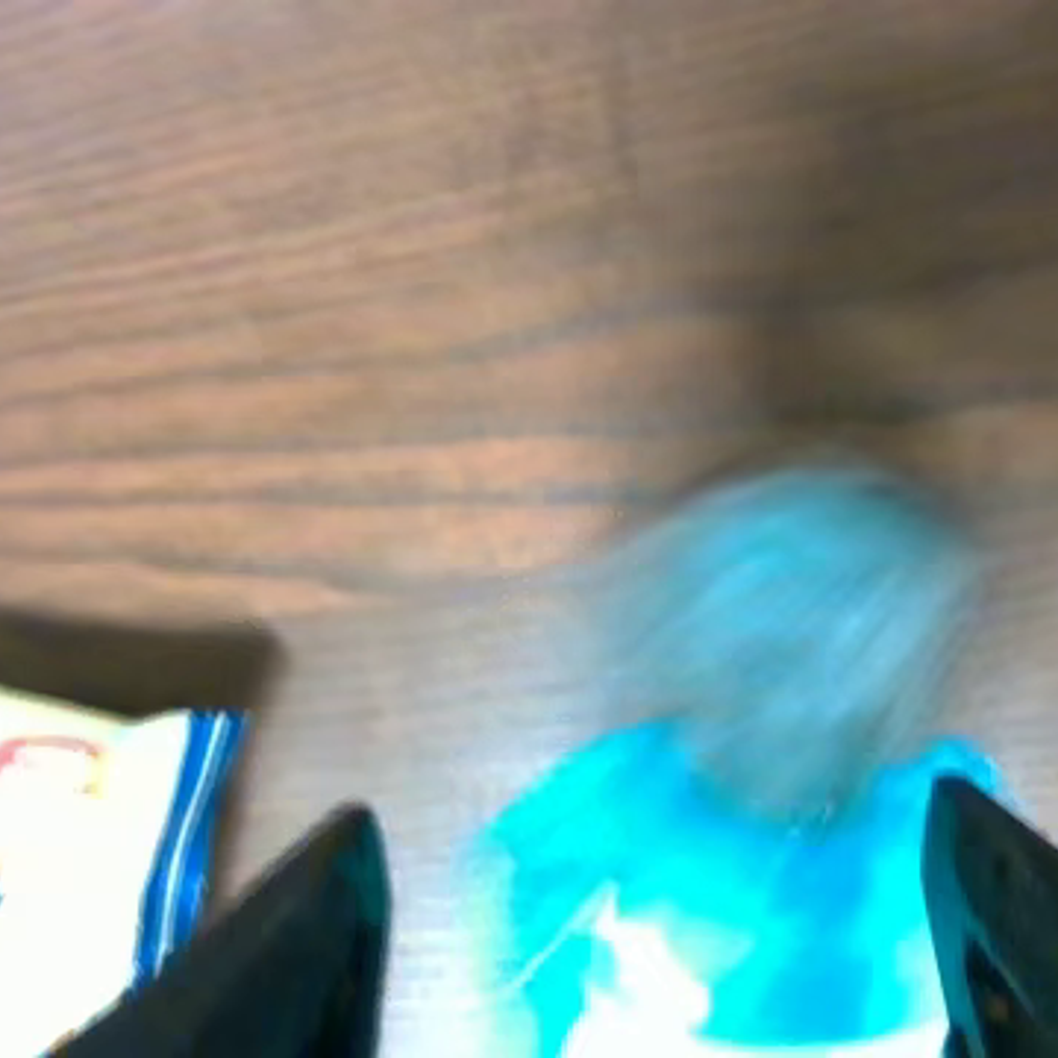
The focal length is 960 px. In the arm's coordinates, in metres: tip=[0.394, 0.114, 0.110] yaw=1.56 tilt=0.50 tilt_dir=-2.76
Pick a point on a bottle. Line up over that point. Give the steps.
Bottle: at (756, 747)
Where the gripper would land: (741, 702)
Offset right in the image ≈ 0.003 m
Offset up in the image ≈ -0.010 m
Image right, in the arm's axes = (cos(yaw), sin(yaw)) = (cos(1.56), sin(1.56)) = (0.011, 1.000)
Image up, in the arm's axes = (-sin(yaw), cos(yaw)) = (-1.000, 0.011)
Move = offset right * image right + offset up * image up = 0.003 * (0.011, 1.000) + (-0.010) * (-1.000, 0.011) = (0.010, 0.003) m
New position = tip + move = (0.394, 0.114) + (0.010, 0.003) = (0.404, 0.117) m
Distance to move = sqrt(0.010^2 + 0.003^2) = 0.010 m
Lined up to begin with (within 0.02 m)? 0.010 < 0.02, so yes
